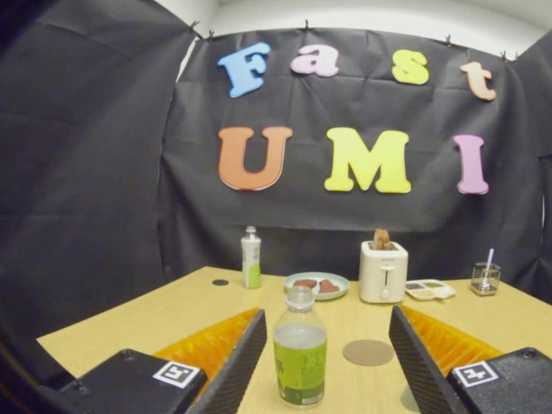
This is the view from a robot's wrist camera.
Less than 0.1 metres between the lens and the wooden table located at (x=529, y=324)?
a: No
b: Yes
a: No
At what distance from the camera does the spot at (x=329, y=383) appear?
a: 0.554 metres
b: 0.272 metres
b: 0.272 metres
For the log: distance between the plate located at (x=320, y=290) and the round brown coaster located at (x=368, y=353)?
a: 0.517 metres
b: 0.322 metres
b: 0.322 metres
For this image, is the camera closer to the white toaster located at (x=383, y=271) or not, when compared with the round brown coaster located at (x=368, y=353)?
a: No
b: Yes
a: No
